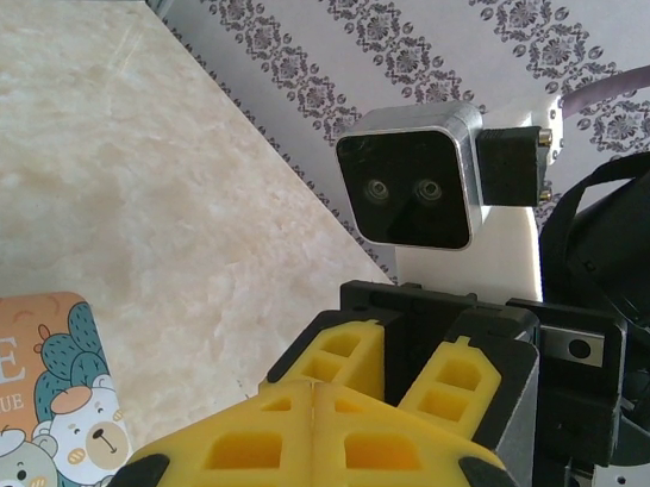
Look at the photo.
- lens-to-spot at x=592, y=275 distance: 19.6 centimetres.
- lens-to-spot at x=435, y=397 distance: 11.7 centimetres.
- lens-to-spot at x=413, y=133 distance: 13.4 centimetres.
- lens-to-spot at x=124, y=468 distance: 6.0 centimetres.
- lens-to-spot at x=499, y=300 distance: 16.2 centimetres.
